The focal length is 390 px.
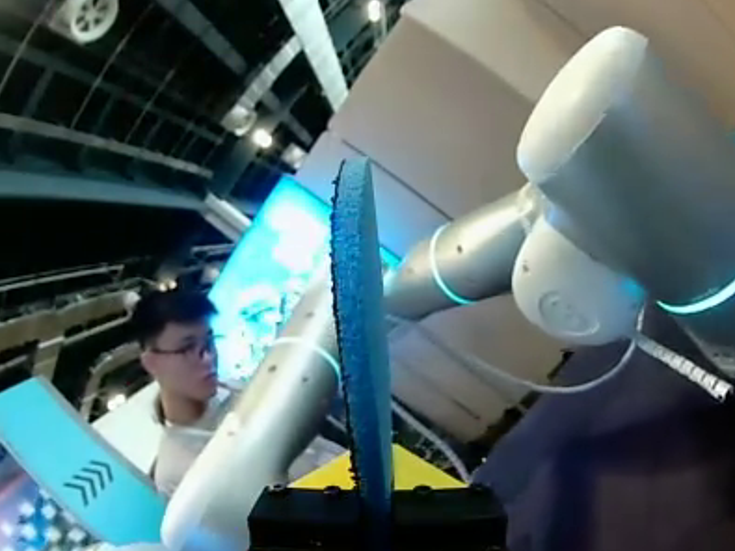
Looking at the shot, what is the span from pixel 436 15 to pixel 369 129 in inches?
25.46

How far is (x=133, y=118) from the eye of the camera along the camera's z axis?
5.529 metres

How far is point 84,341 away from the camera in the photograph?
684.7 cm

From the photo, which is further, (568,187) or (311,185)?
(311,185)

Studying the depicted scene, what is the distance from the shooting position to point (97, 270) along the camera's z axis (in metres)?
6.586

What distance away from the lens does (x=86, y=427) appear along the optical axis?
1.881 meters

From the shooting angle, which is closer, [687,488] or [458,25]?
[687,488]

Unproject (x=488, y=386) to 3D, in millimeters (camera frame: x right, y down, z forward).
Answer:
(642, 583, 1953)

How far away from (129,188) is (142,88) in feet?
5.930

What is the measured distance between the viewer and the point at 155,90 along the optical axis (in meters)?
5.491

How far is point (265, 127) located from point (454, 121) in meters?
6.785

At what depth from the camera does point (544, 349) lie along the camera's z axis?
189.3 cm

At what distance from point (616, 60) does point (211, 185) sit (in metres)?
8.628

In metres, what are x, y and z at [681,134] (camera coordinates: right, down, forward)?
(0.136, -0.065, 0.122)

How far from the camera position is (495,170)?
5.576 feet

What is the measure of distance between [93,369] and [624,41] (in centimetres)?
954.9

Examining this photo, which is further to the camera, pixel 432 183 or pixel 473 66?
pixel 432 183

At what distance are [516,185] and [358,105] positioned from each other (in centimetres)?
83.5

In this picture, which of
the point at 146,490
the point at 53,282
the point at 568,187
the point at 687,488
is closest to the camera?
the point at 568,187

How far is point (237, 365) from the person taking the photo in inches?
72.16

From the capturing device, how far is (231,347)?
5.971 feet

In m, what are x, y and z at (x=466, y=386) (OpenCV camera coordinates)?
(0.528, 0.590, 1.996)

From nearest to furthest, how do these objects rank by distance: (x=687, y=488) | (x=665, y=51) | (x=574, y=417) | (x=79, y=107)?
1. (x=687, y=488)
2. (x=574, y=417)
3. (x=665, y=51)
4. (x=79, y=107)
